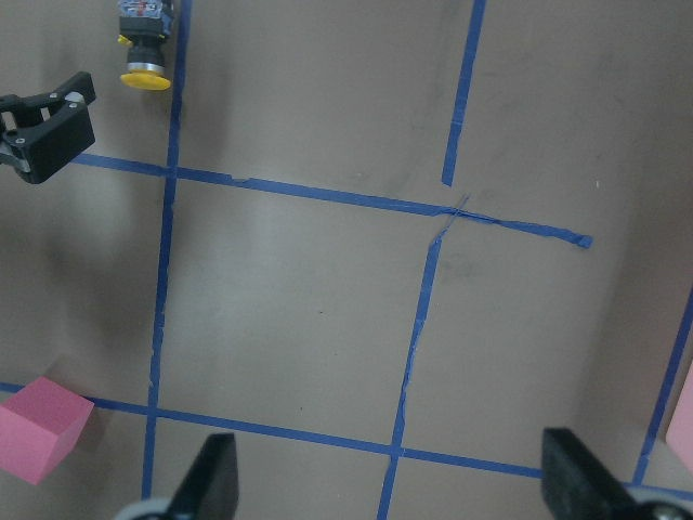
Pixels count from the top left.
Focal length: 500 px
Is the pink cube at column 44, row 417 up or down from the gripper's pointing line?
down
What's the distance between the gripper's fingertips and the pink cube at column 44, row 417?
0.414 metres
